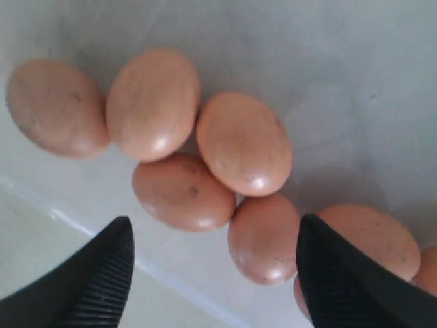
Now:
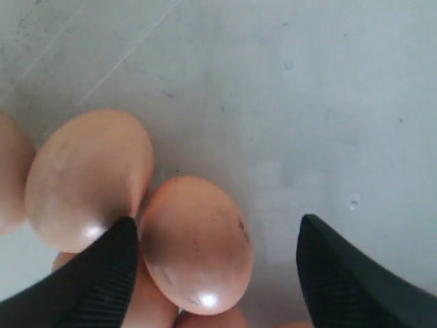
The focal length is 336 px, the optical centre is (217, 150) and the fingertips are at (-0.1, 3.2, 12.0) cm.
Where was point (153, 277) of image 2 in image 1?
[214, 171]
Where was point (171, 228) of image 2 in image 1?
[223, 127]
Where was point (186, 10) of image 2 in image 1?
out of view
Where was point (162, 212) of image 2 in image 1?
[213, 118]
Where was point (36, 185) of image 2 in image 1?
[116, 108]
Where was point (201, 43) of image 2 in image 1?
out of view
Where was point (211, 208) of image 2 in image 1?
[251, 111]
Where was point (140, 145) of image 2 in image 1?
[187, 74]
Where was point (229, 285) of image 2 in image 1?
[276, 163]
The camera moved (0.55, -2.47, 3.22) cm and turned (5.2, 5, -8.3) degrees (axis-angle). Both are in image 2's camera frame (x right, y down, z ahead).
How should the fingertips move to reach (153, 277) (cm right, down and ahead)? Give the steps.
In image 1: (214, 171)
Lens distortion: small
With the camera's turn undone = (214, 171) rotated by (-5.2, -5, 8.3) degrees = (179, 199)
Parallax in y = 199 − 277 = -78 px
Pixels from centre = 199 − 150 = 49 px
Depth = (focal length × move down − pixels from centre × move ahead) / parallax = (336 × (-2.47) − 49 × 3.22) / (-78) = (-829.92 − 157.78) / (-78) = -987.7 / (-78) = 12.7 cm
Right of the camera = (x − centre x) × depth / focal length = (153 − 217) × 12.7 / 336 = -2.4 cm
Down from the camera = (y − centre y) × depth / focal length = (277 − 150) × 12.7 / 336 = 4.8 cm
From the fingertips = (right, down, depth) − fingertips = (-2.4, 4.8, 12.7) − (-0.1, 3.2, 12.0) = (-2.3, 1.6, 0.7) cm
Between the fingers? maybe
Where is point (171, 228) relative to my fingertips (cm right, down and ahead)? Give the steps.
In image 1: (223, 127)
Lens distortion: small
With the camera's turn undone = (223, 127) rotated by (-5.2, -5, 8.3) degrees = (195, 156)
Parallax in y = 156 − 228 = -72 px
Pixels from centre = 156 − 150 = 6 px
Depth = (focal length × move down − pixels from centre × move ahead) / parallax = (336 × (-2.47) − 6 × 3.22) / (-72) = (-829.92 − 19.32) / (-72) = -849.24 / (-72) = 11.8 cm
Right of the camera = (x − centre x) × depth / focal length = (171 − 217) × 11.8 / 336 = -1.6 cm
Down from the camera = (y − centre y) × depth / focal length = (228 − 150) × 11.8 / 336 = 2.7 cm
From the fingertips = (right, down, depth) − fingertips = (-1.6, 2.7, 11.8) − (-0.1, 3.2, 12.0) = (-1.5, -0.5, -0.2) cm
Between the fingers? yes
